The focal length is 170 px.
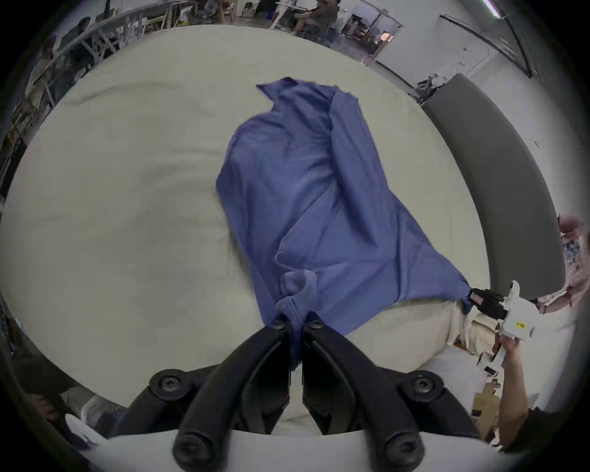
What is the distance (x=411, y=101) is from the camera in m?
0.74

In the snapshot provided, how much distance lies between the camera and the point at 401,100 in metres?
0.63
